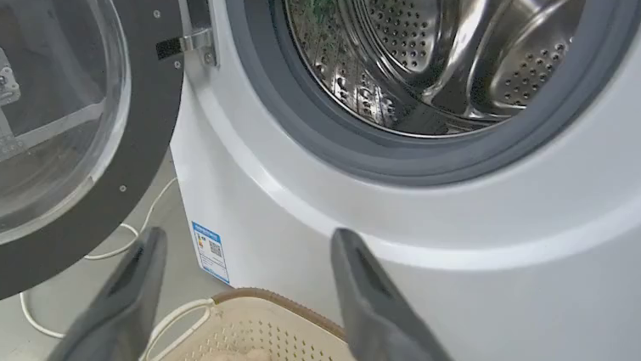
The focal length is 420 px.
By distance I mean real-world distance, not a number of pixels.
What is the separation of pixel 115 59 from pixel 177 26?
0.08 m

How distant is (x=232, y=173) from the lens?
0.54 metres

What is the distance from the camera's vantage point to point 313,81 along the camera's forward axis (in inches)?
19.69

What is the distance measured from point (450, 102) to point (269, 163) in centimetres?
38.5

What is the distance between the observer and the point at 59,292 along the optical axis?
2.340 feet

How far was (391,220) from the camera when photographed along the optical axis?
44.5cm

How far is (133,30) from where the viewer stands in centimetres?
41.5

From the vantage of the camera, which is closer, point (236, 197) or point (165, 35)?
point (165, 35)

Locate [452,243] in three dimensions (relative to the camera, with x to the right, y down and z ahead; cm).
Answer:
(12.1, 5.9, 41.5)

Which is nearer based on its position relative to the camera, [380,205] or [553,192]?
[553,192]

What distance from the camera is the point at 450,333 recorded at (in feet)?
1.46

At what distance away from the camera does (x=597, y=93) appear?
1.018 ft

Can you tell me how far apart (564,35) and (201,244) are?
59.5 centimetres

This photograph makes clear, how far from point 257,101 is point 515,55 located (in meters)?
0.41

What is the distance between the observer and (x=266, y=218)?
53.6 cm

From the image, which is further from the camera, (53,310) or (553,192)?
(53,310)

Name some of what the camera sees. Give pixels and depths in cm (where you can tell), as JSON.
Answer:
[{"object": "steel drum", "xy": [435, 16], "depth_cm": 70.8}, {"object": "white cable", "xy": [113, 253]}]

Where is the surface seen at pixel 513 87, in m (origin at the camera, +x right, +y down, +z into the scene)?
(0.283, -0.137, 0.698)
